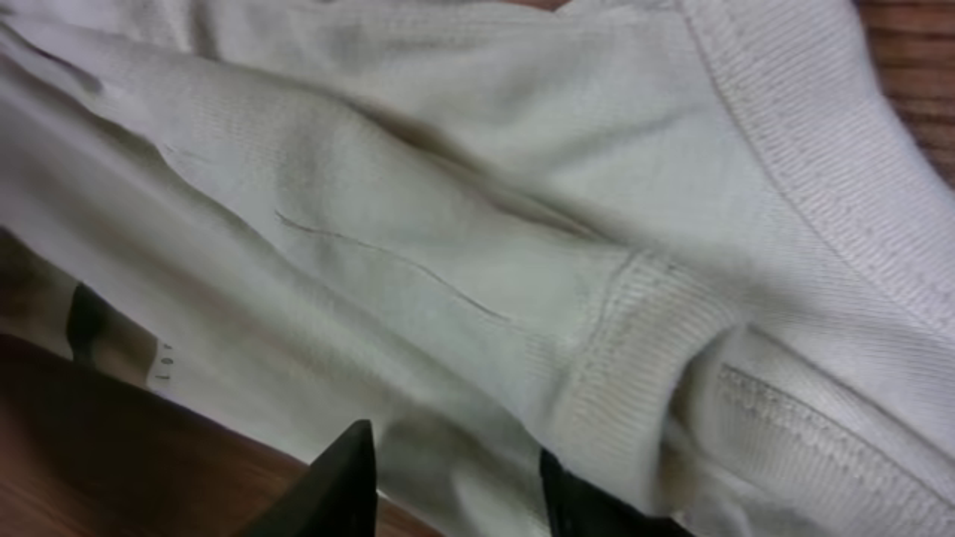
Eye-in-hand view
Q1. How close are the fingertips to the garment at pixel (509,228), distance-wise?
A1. ~4.4 cm

